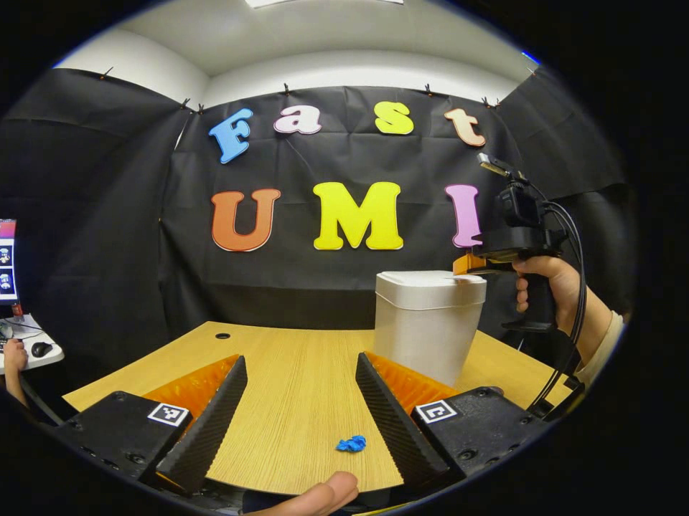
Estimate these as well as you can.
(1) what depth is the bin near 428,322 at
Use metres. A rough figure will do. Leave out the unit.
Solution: 0.35
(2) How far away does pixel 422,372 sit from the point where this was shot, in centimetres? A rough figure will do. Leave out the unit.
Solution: 35
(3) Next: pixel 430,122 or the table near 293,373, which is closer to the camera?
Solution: table near 293,373
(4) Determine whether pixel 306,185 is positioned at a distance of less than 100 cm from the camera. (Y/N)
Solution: Y.
